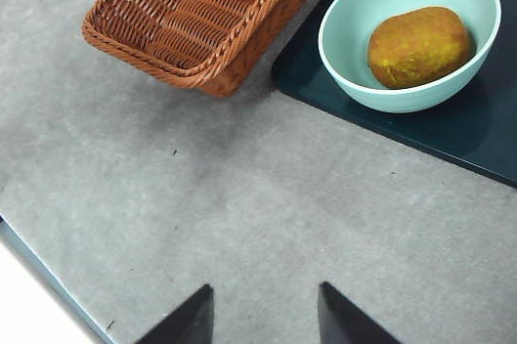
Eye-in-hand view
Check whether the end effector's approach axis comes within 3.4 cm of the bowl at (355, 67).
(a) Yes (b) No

b

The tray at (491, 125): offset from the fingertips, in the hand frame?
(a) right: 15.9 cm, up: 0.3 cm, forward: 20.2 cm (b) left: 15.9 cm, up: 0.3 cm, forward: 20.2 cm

a

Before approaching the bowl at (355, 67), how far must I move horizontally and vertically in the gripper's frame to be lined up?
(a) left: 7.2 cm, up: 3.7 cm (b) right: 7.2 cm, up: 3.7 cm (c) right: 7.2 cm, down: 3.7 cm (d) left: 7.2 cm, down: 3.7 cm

b

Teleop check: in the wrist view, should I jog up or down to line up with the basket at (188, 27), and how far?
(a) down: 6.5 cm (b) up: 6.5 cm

b

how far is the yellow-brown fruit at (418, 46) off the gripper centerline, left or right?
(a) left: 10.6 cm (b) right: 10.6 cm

b

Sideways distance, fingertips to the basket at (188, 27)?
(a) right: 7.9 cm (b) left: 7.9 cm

b

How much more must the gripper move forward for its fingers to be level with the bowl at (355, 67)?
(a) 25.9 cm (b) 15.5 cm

a

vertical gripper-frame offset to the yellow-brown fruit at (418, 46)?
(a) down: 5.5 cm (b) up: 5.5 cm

b

